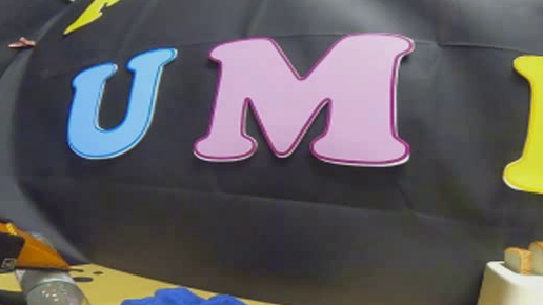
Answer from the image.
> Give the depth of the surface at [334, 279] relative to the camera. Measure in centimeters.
54.7
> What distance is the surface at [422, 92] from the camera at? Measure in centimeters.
51.8
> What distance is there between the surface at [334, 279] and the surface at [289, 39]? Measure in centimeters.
52.8
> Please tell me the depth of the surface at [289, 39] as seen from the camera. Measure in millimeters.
640
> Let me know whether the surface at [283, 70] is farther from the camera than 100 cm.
No.
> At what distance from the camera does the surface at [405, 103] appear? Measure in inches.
20.6
